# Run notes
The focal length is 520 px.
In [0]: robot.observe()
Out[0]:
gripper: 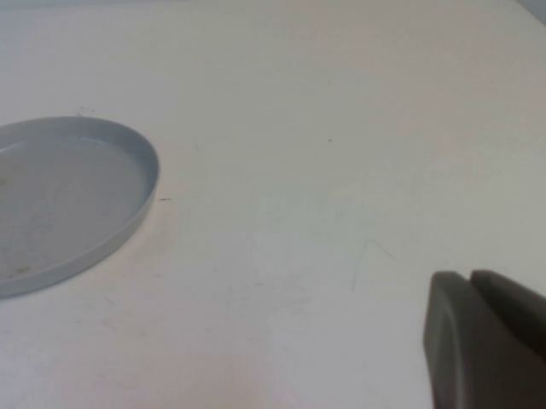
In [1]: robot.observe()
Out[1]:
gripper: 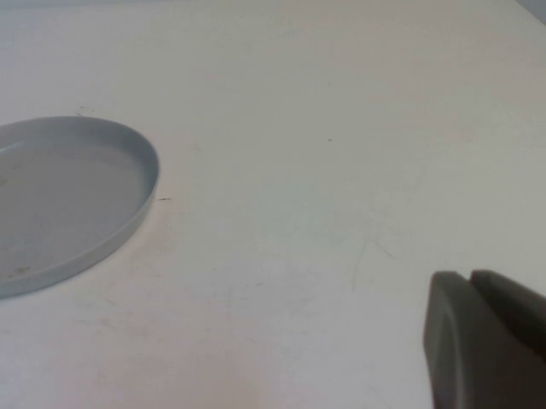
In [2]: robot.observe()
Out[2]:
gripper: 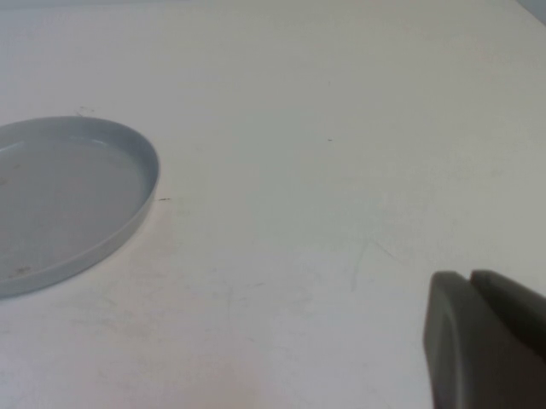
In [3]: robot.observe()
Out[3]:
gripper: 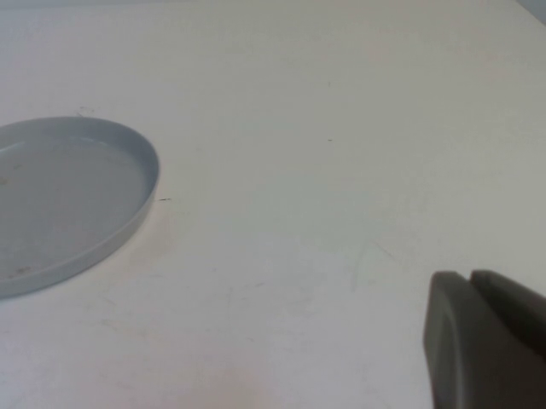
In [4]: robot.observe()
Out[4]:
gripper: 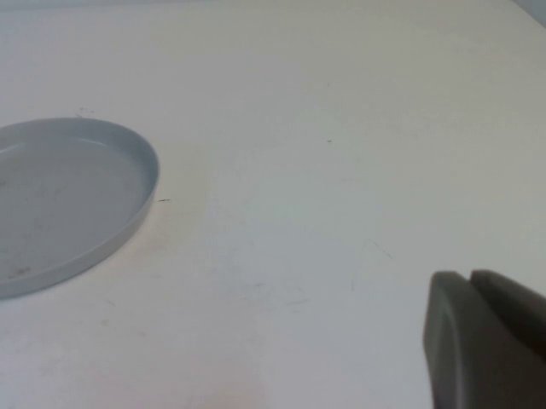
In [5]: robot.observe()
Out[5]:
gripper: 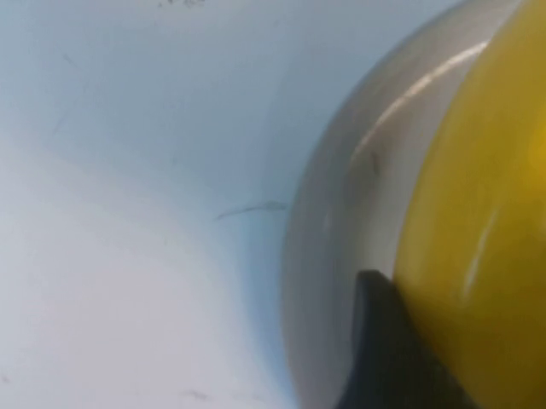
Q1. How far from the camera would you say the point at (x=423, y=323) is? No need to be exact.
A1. 11 cm.

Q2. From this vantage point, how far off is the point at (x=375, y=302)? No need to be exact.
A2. 10 cm.

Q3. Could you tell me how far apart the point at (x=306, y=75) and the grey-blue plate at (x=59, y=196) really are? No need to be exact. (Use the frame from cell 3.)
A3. 28 cm.

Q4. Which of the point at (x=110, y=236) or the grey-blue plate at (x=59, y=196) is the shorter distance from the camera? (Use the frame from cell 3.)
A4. The point at (x=110, y=236).

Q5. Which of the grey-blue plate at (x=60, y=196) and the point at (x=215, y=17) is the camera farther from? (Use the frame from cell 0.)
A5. The point at (x=215, y=17).

